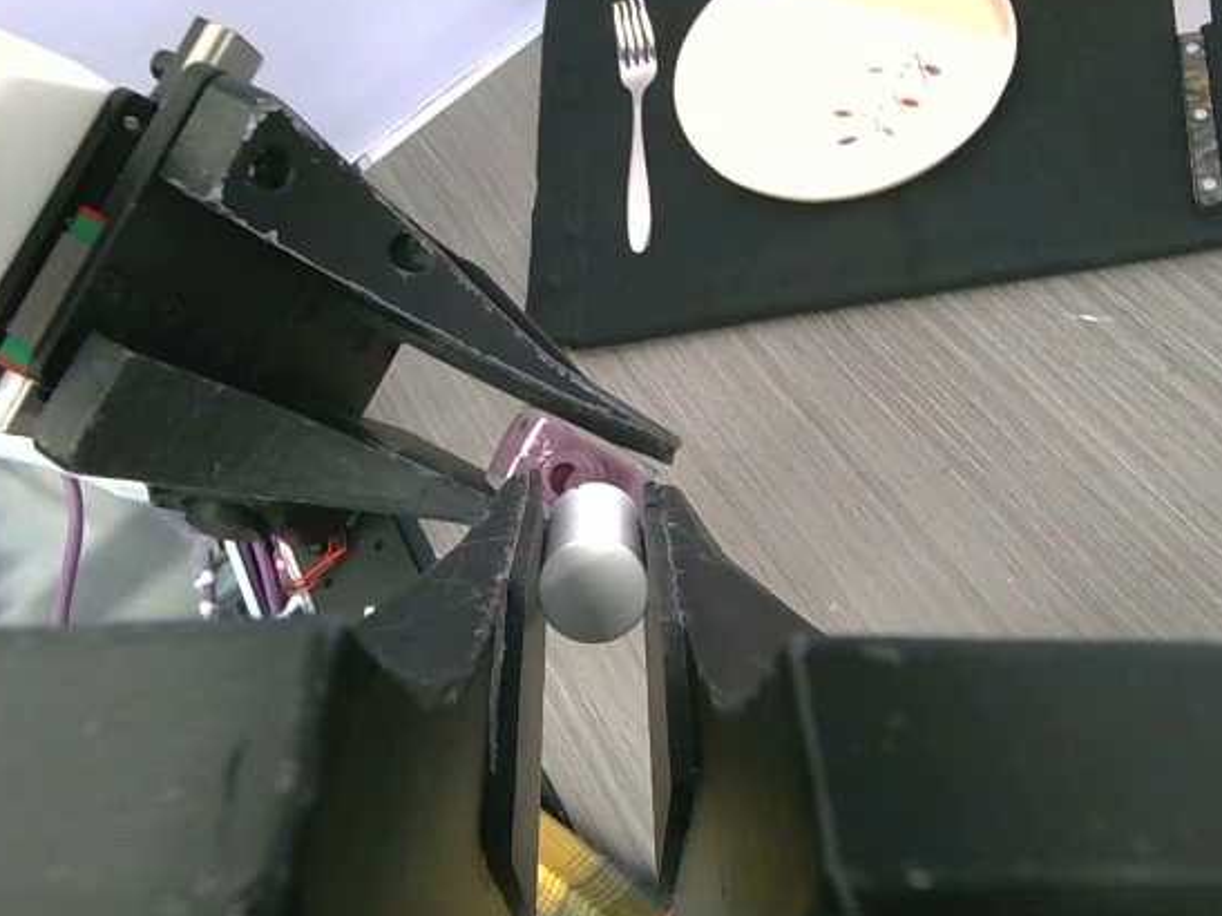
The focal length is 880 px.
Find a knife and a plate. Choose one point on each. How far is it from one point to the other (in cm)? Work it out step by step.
Knife: pixel (1194, 54), depth ≈ 47.5 cm
Plate: pixel (843, 65), depth ≈ 54.8 cm
Difference across the image ≈ 17.6 cm
Depth difference = 54.8 − 47.5 = 7.3 cm
Distance = √(difference across the image² + depth difference²) = √(17.6² + 7.3²) = 19.1 cm
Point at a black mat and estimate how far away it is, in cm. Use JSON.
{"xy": [1062, 199], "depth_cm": 47.3}
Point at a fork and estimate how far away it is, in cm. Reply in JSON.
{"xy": [635, 121], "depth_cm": 59.2}
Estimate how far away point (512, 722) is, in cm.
7.8
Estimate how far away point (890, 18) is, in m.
0.550
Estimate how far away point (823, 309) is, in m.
0.500
